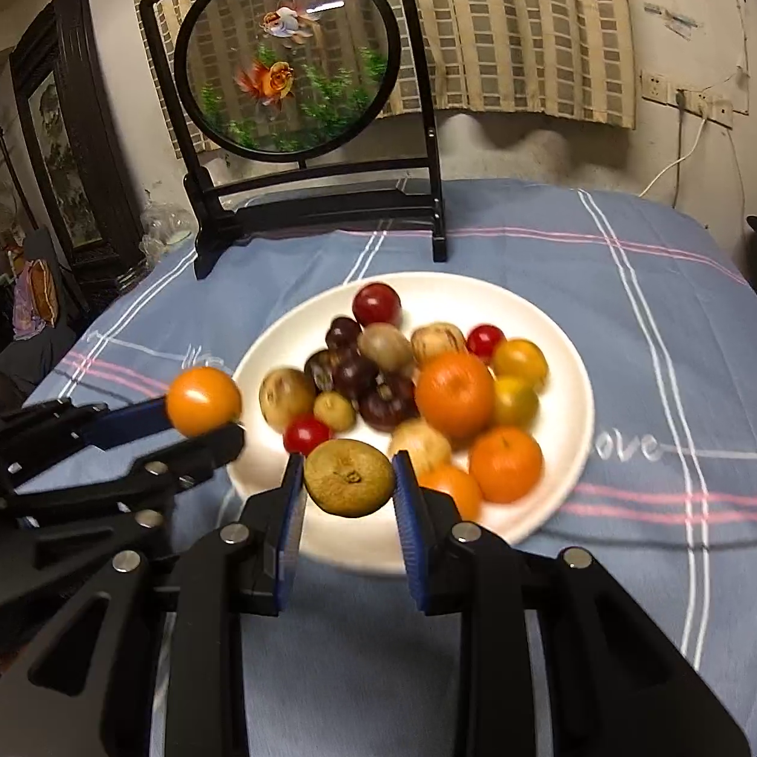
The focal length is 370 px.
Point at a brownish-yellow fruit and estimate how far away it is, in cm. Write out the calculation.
Pixel: (348, 476)
Edge pixels: (305, 478), (393, 478)
Size in pixels = 393 - 305 = 88 px
Physical size: about 2.7 cm
Distance = focal length * physical size / size in pixels = 370 * 2.7 / 88 = 11.4 cm
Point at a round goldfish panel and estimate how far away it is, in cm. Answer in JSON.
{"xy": [291, 65], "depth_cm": 33.2}
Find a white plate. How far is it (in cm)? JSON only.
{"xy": [568, 361], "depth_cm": 22.9}
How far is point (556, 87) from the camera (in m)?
0.559
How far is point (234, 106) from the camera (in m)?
0.380
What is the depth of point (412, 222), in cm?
49.0
